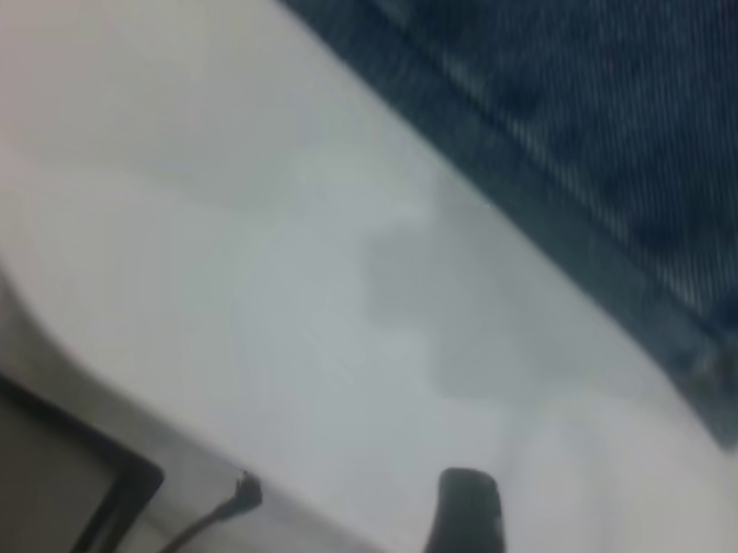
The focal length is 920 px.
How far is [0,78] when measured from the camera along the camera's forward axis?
0.607 ft

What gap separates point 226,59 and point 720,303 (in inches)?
4.12

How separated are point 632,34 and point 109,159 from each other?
0.104m

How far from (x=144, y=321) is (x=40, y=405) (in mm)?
388

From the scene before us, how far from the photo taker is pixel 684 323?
176 mm

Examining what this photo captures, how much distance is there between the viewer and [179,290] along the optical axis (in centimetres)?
19.5

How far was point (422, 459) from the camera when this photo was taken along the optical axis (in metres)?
0.202

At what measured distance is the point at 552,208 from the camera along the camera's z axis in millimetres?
176

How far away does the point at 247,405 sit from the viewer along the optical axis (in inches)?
7.94

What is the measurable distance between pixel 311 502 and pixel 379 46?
10.3cm

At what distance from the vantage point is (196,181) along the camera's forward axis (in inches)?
7.36

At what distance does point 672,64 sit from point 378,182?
0.190ft

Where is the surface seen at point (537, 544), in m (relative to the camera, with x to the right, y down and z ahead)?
(0.039, 0.062, 0.213)

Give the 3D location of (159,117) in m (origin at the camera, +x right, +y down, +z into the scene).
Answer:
(-0.041, -0.031, 0.183)

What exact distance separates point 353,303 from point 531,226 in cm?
4.0

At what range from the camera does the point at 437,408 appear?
19.8 centimetres

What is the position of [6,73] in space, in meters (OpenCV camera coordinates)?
(-0.071, -0.040, 0.184)

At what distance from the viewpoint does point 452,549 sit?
101mm
